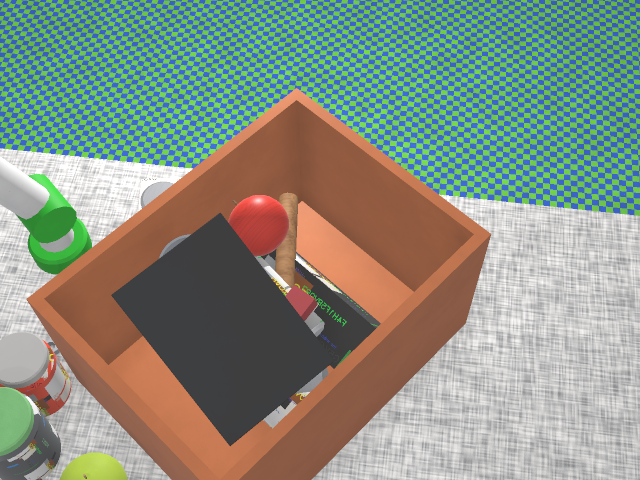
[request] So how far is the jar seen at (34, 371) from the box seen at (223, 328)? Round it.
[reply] approx. 29 cm
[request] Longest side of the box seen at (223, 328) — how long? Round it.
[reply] approx. 18 cm
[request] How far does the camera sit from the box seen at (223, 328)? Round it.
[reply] approx. 86 cm
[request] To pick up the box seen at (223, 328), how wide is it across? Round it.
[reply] approx. 13 cm
